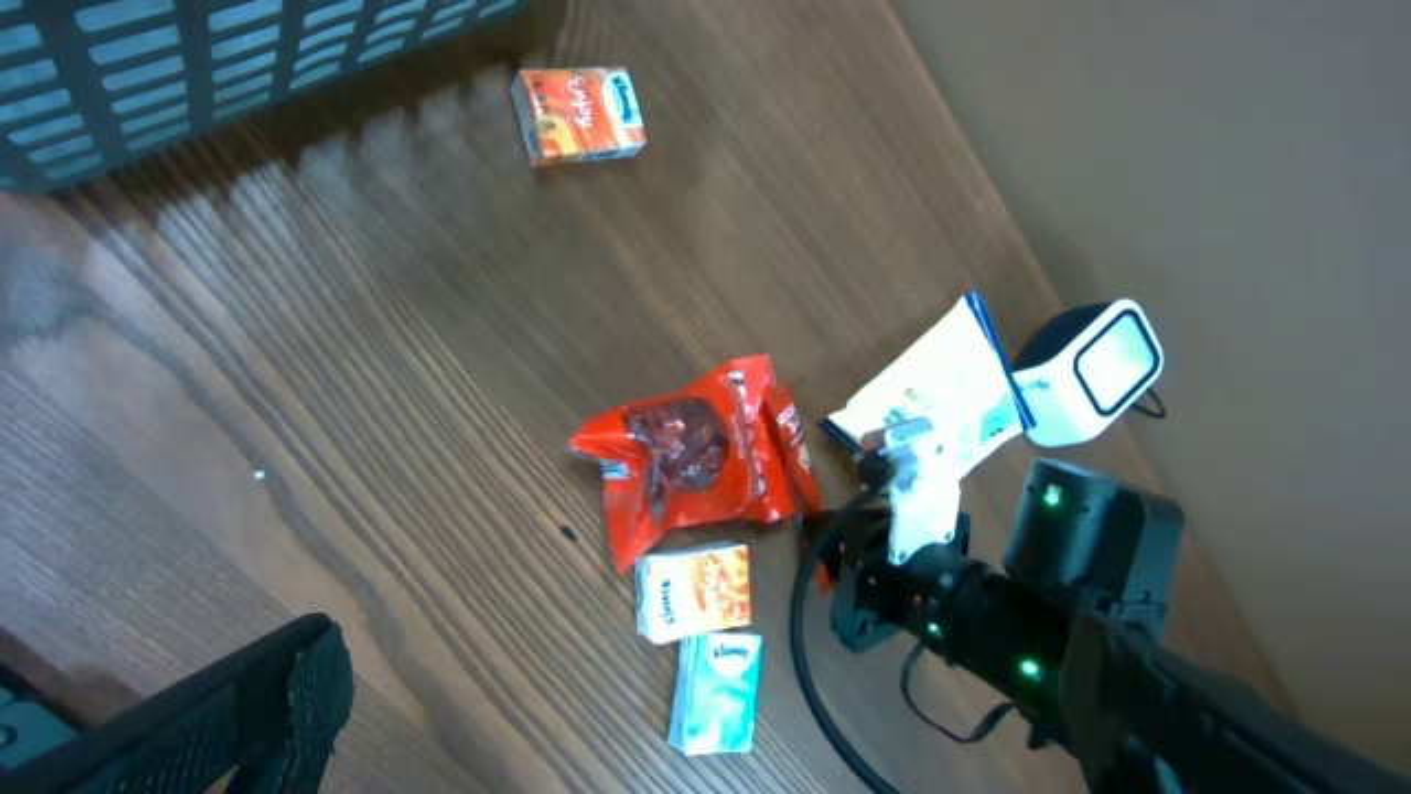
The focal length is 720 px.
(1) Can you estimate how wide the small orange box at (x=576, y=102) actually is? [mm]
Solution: around 75 mm
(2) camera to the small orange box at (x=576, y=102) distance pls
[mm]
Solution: around 436 mm
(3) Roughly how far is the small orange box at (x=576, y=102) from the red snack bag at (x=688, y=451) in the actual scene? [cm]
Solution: around 22.3 cm
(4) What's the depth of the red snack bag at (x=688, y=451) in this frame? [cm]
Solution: around 43.1 cm
